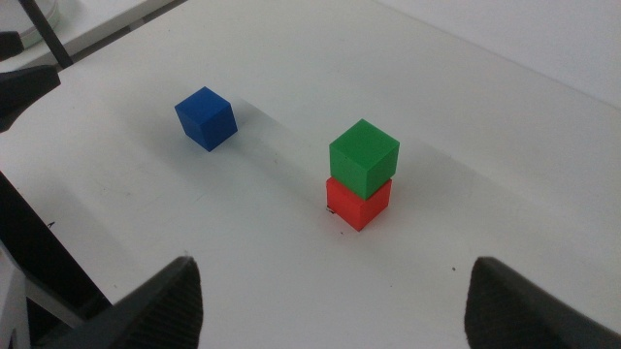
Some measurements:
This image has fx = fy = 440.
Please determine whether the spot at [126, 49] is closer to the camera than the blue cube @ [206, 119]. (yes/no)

no

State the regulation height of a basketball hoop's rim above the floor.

A regulation basketball rim is 10 feet (about 3.05 metres) above the floor.

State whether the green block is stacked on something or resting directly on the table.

Stacked on another block

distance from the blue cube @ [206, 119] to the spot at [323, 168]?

That's roughly 6.1 in.

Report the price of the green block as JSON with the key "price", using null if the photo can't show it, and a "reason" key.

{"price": null, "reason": "The photo doesn't show what the block cost."}

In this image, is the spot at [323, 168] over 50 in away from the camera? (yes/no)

no

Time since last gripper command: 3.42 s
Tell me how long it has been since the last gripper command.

3.42 s

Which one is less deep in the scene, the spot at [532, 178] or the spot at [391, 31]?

The spot at [532, 178] is nearer the lens.

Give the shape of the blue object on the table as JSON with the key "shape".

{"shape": "cube"}

